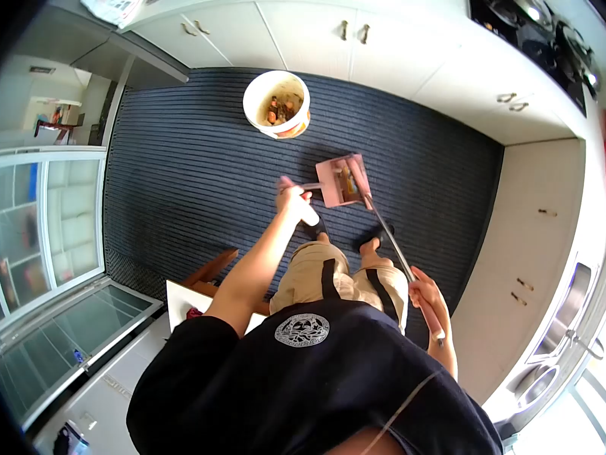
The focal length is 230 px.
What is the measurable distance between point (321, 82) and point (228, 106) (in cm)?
58.4

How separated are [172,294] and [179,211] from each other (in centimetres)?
77.3

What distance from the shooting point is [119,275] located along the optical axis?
161.9cm

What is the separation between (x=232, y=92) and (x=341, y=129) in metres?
0.730

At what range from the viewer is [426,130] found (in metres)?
1.132

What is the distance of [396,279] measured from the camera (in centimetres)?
63.2

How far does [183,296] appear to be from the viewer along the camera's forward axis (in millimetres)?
800

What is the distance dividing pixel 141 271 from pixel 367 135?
6.385ft

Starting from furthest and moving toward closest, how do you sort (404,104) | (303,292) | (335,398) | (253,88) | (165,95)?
1. (165,95)
2. (404,104)
3. (253,88)
4. (303,292)
5. (335,398)

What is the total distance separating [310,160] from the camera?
1301 millimetres

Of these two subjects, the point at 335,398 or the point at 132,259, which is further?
the point at 132,259

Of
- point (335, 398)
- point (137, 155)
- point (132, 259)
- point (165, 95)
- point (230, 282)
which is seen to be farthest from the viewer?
point (132, 259)

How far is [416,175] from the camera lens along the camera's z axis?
119.6cm

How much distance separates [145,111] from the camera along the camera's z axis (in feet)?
4.308

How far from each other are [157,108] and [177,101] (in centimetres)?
19.7

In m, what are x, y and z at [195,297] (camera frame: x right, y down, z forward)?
(-0.415, 0.265, 0.799)

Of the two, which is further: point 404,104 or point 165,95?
point 165,95

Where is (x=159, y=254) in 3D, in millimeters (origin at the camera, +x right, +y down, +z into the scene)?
(-1089, 200, 1518)

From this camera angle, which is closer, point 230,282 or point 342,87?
point 230,282

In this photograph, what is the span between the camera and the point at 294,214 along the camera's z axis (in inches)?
20.96

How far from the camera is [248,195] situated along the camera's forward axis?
136.8 cm

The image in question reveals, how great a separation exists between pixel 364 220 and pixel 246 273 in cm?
99.4

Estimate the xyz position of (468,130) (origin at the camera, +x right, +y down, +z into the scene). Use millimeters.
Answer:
(970, -588, 1038)
